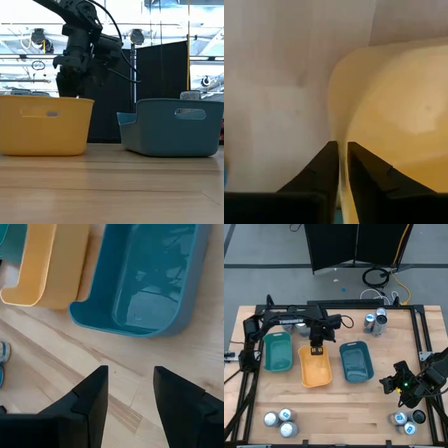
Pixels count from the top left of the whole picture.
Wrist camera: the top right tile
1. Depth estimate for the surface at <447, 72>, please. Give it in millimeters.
178mm.
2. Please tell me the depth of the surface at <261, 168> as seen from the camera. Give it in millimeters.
195mm.
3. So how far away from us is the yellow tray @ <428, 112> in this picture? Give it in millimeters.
193mm.
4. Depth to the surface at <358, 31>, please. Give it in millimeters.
155mm.
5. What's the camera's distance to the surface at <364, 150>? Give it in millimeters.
91mm.
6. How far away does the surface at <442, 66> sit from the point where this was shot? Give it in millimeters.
174mm.
